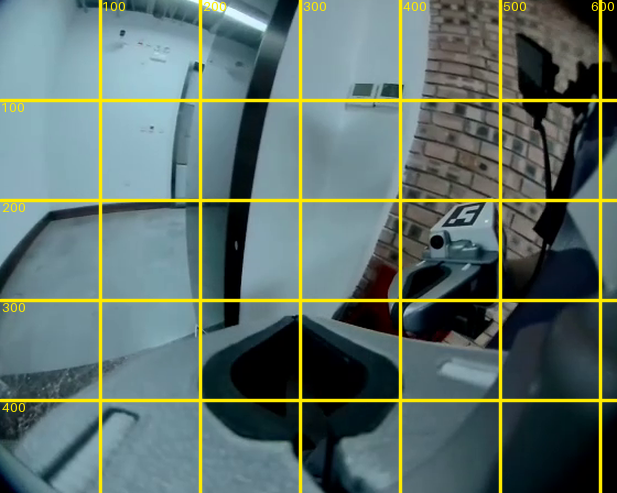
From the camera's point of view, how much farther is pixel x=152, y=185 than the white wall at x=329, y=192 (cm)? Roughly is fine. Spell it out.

One hundred thirty-nine centimetres

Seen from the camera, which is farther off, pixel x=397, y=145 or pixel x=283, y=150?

Pixel x=397, y=145

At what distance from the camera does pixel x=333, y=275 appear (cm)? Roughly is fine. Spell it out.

Sixty-seven centimetres

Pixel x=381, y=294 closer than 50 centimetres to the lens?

No

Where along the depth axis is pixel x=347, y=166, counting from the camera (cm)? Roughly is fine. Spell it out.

Fifty centimetres

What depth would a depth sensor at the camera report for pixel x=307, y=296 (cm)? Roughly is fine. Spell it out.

Seventy-one centimetres

